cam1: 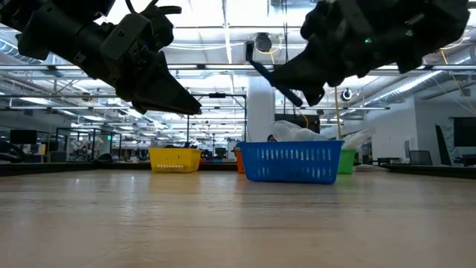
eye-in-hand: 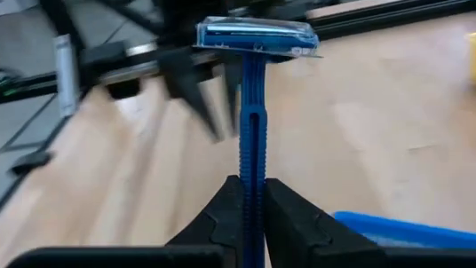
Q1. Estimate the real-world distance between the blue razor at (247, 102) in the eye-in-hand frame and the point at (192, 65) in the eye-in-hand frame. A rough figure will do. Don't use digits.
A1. Thirteen centimetres

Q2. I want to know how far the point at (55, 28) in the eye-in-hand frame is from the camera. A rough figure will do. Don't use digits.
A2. Fifty centimetres

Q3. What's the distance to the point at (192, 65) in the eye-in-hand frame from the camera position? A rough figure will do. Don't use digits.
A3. Twenty-two centimetres

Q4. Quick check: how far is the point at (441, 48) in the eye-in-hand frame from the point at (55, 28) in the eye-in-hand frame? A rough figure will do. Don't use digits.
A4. Sixty-four centimetres

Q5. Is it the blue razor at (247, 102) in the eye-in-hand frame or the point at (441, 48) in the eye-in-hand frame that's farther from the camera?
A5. The point at (441, 48) in the eye-in-hand frame

